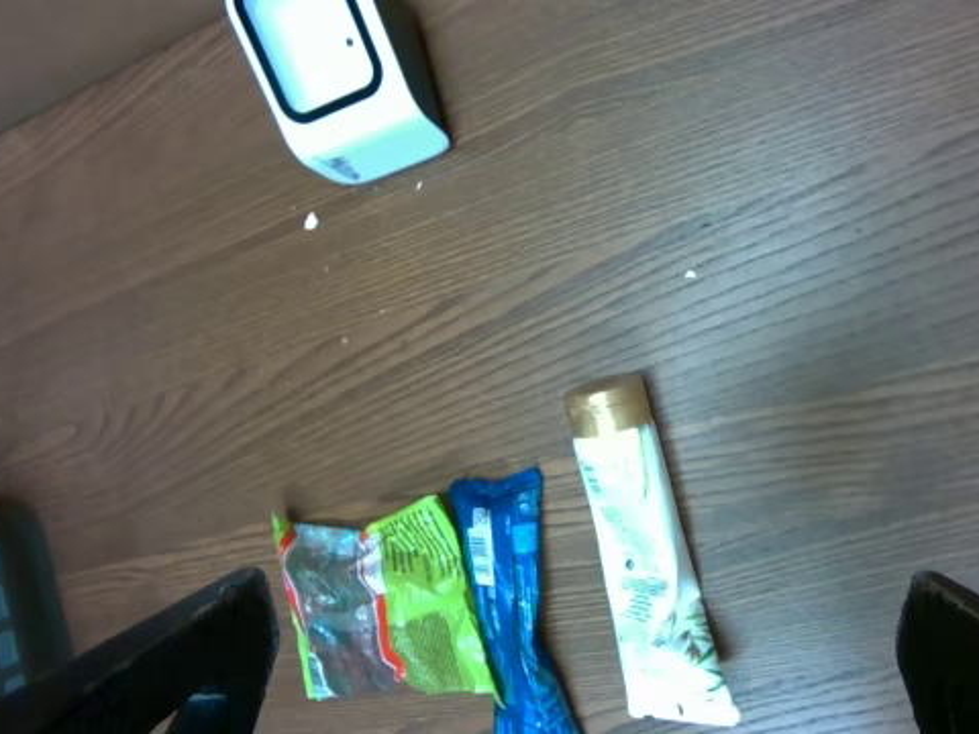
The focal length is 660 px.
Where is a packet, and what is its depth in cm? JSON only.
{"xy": [382, 618], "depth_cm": 46.2}
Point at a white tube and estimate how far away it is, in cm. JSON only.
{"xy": [678, 692], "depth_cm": 38.4}
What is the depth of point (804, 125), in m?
0.378
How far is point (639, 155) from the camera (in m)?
0.406
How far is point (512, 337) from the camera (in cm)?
43.5
